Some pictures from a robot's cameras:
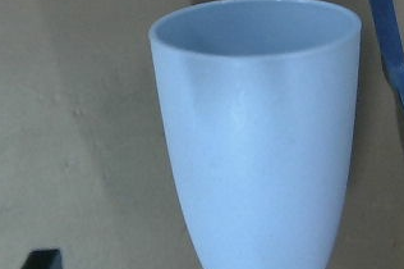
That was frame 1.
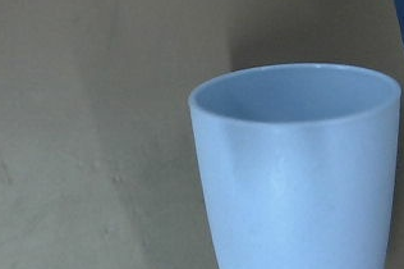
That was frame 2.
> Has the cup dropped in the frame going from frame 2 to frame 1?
no
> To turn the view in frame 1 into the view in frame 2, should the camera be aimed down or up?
up
